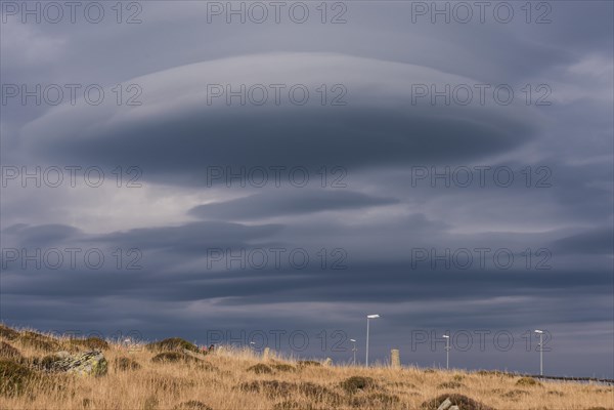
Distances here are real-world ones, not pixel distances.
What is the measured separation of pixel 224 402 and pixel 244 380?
20.2 feet

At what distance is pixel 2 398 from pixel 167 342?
743 inches

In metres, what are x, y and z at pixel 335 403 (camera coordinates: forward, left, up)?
(20.36, -0.79, -5.55)

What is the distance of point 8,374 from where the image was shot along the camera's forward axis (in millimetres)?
18062

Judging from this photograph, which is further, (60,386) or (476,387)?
(476,387)

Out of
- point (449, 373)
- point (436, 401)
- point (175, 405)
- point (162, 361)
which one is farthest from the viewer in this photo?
point (449, 373)

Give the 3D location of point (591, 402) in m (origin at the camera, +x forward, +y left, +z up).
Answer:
(26.62, -10.44, -7.22)

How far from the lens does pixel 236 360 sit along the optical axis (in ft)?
107

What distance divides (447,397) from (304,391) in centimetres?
424

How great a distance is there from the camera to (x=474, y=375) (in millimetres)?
38250

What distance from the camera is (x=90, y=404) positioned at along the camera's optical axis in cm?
1608

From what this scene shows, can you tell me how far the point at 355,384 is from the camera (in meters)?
25.5

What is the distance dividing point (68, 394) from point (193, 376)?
661 cm

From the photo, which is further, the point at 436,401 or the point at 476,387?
the point at 476,387

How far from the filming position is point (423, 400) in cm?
2288

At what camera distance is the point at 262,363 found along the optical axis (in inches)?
1238

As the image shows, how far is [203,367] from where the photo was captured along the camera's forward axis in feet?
88.1

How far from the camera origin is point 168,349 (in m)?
33.9

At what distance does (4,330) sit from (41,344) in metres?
2.93

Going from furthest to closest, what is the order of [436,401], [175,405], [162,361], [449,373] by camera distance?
[449,373], [162,361], [436,401], [175,405]

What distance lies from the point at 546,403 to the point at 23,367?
56.3ft

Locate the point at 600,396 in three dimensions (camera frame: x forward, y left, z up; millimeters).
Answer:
(29438, -11875, -7730)

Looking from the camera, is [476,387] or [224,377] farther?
[476,387]
